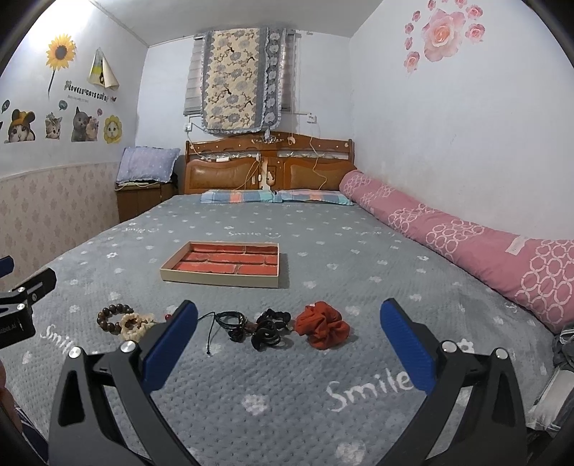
Q1. How far into the scene is point 234,198, counting from the camera (m)? Format: JSON
A1. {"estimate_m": 1.74}

Q2. Would you say point 160,99 or point 422,114 is farther from the camera? Format: JSON
A2. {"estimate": "point 160,99"}

Q3. Tell me how far it is between point 160,99 and point 422,114. (in m) Format: JSON
A3. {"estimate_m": 2.60}

Q4. I'd like the distance from the camera to point 297,70. (in m) Format: JSON
A4. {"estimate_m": 1.93}

Q5. What depth would a depth sensor at the camera report for point 241,174 (m)? Format: JSON
A5. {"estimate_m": 2.07}

Q6. How far from the camera would you say point 334,234 is (m)? Format: JSON
A6. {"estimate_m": 1.01}

Q7. How far into the scene is point 291,342, counting from the camera (m)? Format: JSON
A7. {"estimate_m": 0.37}

